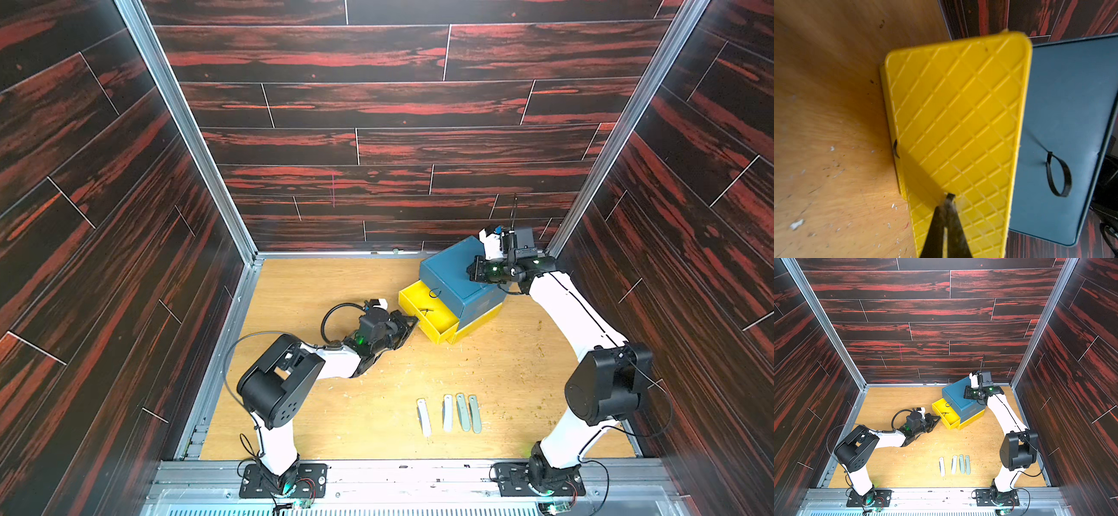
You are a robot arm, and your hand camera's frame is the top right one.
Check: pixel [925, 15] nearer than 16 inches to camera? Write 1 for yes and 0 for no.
1
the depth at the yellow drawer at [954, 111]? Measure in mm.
83 millimetres
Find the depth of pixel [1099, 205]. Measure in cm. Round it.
18 centimetres
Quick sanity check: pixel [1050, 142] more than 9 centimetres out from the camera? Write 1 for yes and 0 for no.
1
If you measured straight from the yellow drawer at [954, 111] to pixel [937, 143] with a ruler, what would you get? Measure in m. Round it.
0.02 metres
